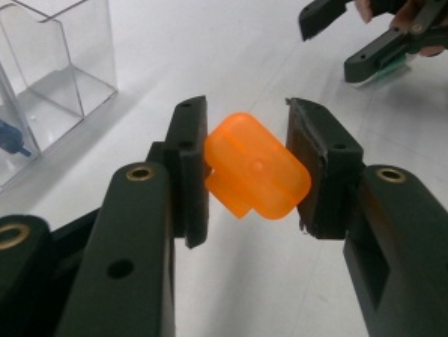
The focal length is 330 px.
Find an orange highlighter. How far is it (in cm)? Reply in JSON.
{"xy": [257, 181], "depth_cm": 8.9}
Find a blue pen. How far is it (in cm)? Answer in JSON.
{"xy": [3, 134], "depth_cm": 18.6}
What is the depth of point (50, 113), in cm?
21.1
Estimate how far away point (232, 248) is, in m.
0.20
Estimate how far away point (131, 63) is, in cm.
29.4
